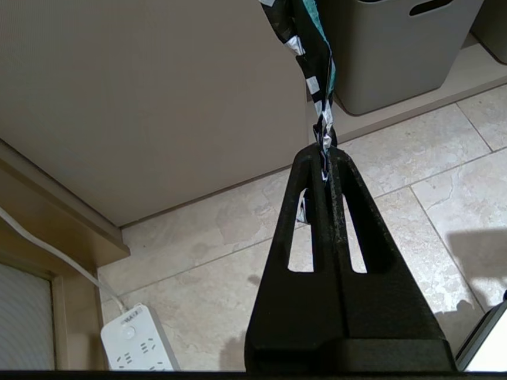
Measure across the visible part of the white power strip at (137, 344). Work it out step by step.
Actual size ~ 9.5 cm
Edges: (107, 356), (164, 334)
Size in pixels = sqrt((164 - 107)**2 + (356 - 334)**2) = 61 px
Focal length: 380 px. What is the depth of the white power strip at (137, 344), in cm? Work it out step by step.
Distance from the camera = focal length * actual size / size in pixels = 380 * 9.5 / 61 = 59.2 cm
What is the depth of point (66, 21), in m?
0.372
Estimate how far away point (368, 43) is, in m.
0.602
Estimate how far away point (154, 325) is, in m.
0.627
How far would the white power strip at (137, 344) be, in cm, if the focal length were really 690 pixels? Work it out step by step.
Distance from the camera = focal length * actual size / size in pixels = 690 * 9.5 / 61 = 107.5 cm
